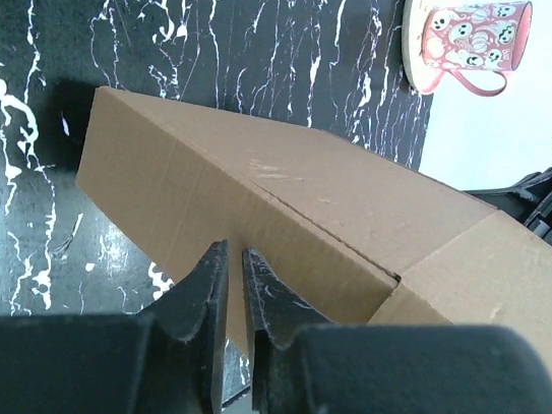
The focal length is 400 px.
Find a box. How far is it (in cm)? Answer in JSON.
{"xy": [374, 240], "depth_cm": 14.2}
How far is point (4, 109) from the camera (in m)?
0.209
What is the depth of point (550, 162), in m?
0.651
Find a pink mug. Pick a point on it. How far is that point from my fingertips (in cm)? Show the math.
Where the fingertips would meet: at (238, 249), depth ≈ 14.9 cm
Pink mug: at (476, 37), depth ≈ 52.4 cm
Forward = object depth − fingertip depth = 52.4 − 14.9 = 37.5 cm
Right of the fingertips ≈ 31.3 cm
Down from the fingertips ≈ -23.4 cm
Total distance = √(forward² + right² + down²) = √(37.5² + 31.3² + (-23.4)²) = 54.2 cm
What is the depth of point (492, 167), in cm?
70.6
